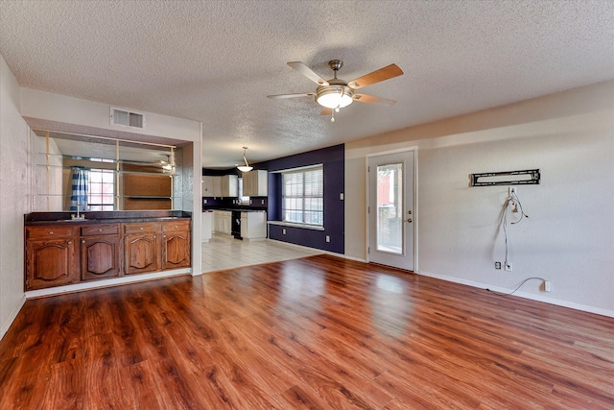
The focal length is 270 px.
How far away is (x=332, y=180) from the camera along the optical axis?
621 centimetres

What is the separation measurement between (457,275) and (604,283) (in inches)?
59.0

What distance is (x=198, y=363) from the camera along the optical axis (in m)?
2.02

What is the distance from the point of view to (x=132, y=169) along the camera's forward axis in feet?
14.6

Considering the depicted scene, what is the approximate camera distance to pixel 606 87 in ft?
9.53

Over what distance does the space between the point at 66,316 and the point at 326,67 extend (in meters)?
3.62

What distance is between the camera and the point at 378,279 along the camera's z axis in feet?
13.7

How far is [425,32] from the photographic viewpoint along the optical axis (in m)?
2.08

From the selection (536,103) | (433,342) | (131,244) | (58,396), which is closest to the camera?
(58,396)

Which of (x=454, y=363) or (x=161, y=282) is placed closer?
(x=454, y=363)

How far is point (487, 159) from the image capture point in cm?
374

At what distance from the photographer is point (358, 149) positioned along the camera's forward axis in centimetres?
557

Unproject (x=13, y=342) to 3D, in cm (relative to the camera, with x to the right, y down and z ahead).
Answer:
(-244, 114, 229)

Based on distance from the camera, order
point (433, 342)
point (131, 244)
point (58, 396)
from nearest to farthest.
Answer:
point (58, 396) → point (433, 342) → point (131, 244)

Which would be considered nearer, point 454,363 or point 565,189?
point 454,363

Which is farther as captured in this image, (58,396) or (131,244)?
(131,244)

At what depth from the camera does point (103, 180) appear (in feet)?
13.7

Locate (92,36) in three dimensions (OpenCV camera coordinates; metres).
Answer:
(-1.67, -1.31, 2.15)

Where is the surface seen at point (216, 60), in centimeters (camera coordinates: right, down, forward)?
(-82, -131, 249)

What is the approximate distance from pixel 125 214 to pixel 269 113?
108 inches

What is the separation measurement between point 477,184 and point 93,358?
459 centimetres

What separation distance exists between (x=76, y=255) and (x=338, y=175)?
4634mm

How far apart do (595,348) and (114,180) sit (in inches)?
233
